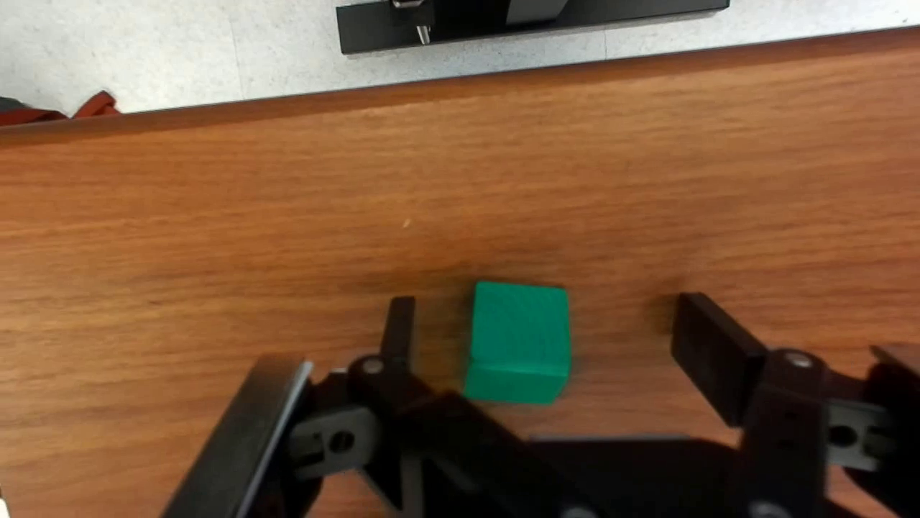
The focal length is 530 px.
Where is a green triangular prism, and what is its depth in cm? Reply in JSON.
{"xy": [519, 338], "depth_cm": 14.8}
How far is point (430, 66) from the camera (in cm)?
85.6
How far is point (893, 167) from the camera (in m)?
0.15
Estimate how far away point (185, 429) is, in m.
0.18
